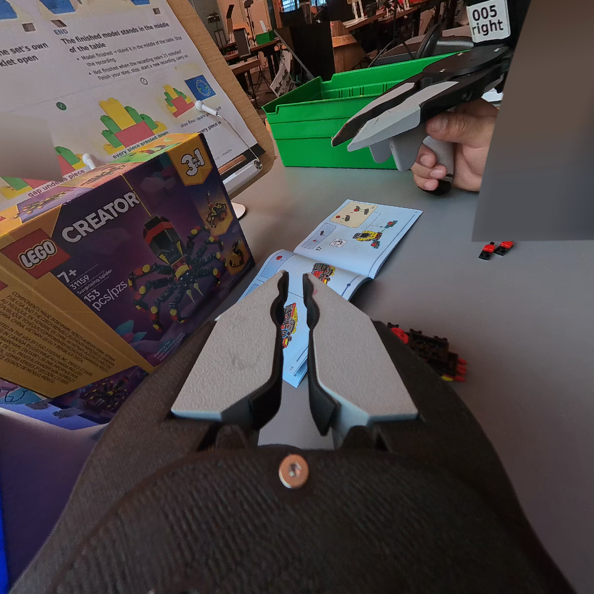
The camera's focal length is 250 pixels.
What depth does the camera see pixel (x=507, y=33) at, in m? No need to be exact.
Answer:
0.21 m.
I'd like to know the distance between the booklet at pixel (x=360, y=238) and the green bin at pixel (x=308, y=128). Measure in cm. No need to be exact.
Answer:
25 cm.
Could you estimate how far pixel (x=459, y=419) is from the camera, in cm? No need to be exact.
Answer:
6 cm.
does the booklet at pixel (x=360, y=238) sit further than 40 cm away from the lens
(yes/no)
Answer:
No.
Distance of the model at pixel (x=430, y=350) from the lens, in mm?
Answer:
170 mm.
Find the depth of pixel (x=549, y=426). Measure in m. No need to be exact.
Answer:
0.14 m.
